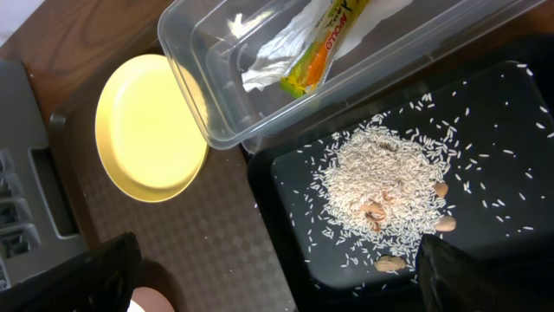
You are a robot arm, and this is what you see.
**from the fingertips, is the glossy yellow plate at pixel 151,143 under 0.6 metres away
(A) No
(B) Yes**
B

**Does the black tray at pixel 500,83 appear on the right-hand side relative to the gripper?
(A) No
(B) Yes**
B

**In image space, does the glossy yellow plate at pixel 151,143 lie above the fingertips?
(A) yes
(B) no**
A

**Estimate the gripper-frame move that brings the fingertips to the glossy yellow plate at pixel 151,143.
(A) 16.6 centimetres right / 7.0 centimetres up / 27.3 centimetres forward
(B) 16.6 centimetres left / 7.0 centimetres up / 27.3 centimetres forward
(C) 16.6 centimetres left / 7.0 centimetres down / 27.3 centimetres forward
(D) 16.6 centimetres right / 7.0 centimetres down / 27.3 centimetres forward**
C

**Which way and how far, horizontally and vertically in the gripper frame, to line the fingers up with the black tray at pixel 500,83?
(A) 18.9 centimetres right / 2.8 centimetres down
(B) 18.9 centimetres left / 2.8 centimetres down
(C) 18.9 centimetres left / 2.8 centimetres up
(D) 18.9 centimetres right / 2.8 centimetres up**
D

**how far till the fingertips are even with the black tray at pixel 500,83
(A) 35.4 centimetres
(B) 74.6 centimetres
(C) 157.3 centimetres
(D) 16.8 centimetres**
D

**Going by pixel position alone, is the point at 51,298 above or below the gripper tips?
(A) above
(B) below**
B

